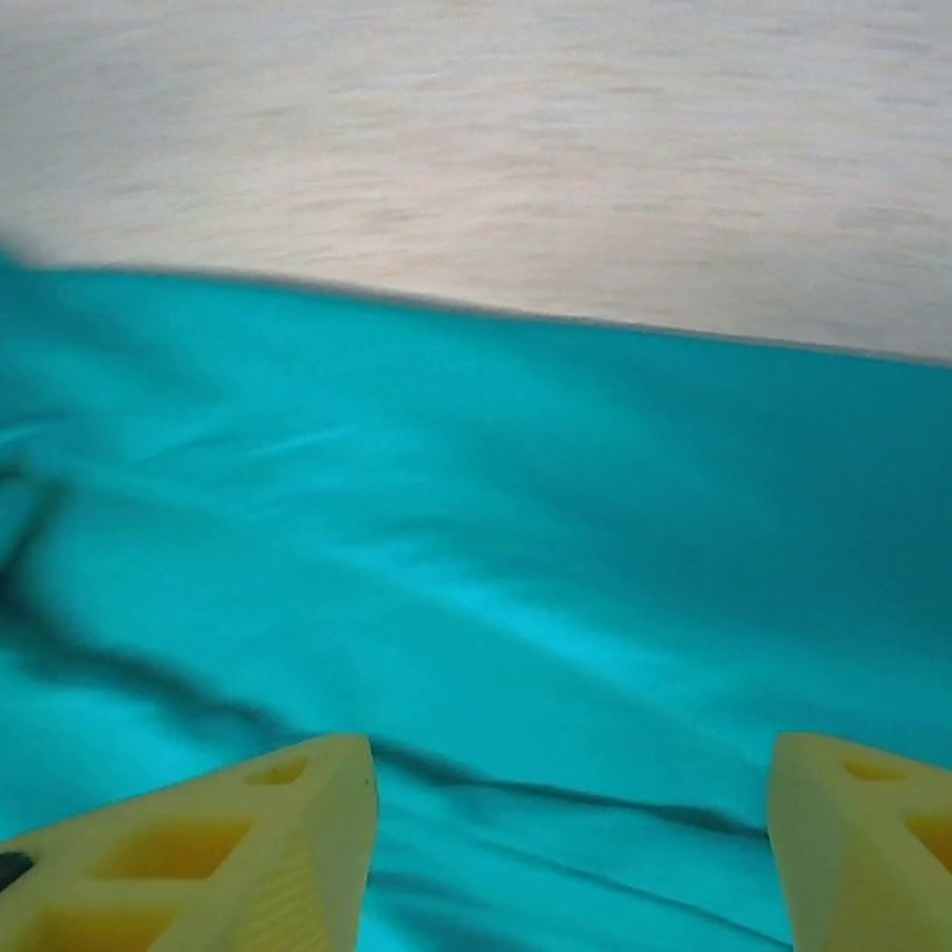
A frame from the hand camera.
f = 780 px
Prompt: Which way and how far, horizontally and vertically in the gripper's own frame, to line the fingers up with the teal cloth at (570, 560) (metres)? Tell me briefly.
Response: Move 0.001m to the right and 0.038m down.

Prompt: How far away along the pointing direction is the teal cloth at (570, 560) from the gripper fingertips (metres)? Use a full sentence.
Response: The forward distance from the fingertips along the tool axis to the teal cloth is 0.110m.

